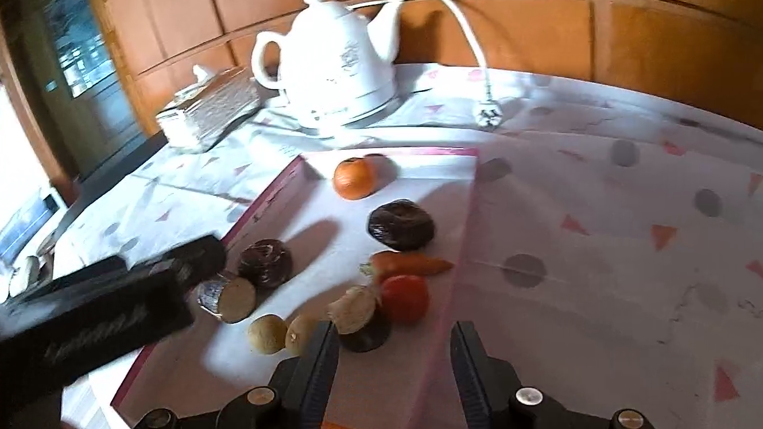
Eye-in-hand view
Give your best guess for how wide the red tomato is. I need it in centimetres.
Something like 2.7 centimetres.
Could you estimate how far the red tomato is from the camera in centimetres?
Roughly 20.0 centimetres.
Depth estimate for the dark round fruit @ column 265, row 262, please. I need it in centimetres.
The dark round fruit @ column 265, row 262 sits about 24.3 centimetres away.
